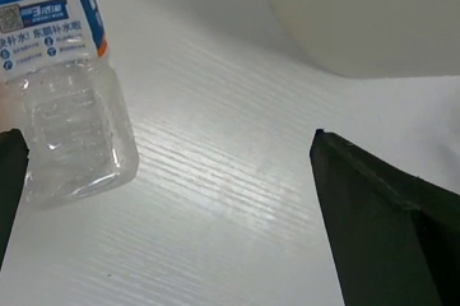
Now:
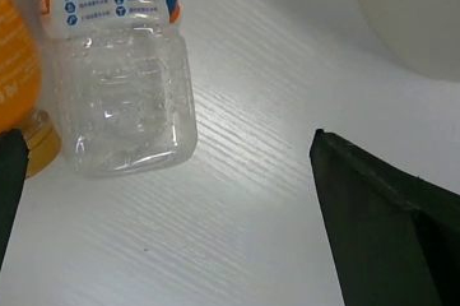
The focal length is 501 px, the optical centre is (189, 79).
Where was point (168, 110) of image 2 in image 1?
[107, 135]
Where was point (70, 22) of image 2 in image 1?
[7, 67]
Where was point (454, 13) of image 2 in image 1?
[351, 16]
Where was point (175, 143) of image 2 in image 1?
[117, 165]
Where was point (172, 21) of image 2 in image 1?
[100, 54]
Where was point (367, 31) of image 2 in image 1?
[287, 43]
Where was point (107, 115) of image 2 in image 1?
[52, 147]
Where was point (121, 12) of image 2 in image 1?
[52, 52]
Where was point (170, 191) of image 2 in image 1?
[125, 216]
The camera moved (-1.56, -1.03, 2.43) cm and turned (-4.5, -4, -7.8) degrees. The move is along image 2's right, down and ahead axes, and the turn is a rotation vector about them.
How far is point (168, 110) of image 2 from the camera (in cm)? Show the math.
In image 1: (107, 135)
Lens distortion: small
Corrected for the turn = (107, 135) rotated by (4.5, 4, 7.8) degrees = (139, 86)
Disparity in x = 139 − 168 = -29 px
Pixels from centre = 139 − 189 = -50 px
Depth = (focal length × move right − pixels from centre × move ahead) / disparity = (501 × (-1.56) − (-50) × 2.43) / (-29) = (-781.56 − (-121.5)) / (-29) = -660.06 / (-29) = 22.8 cm
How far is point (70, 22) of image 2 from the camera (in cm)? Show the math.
In image 1: (7, 67)
Lens distortion: small
Corrected for the turn = (7, 67) rotated by (4.5, 4, 7.8) degrees = (50, 6)
Disparity in x = 50 − 70 = -20 px
Pixels from centre = 50 − 189 = -139 px
Depth = (focal length × move right − pixels from centre × move ahead) / disparity = (501 × (-1.56) − (-139) × 2.43) / (-20) = (-781.56 − (-337.77)) / (-20) = -443.79 / (-20) = 22.2 cm
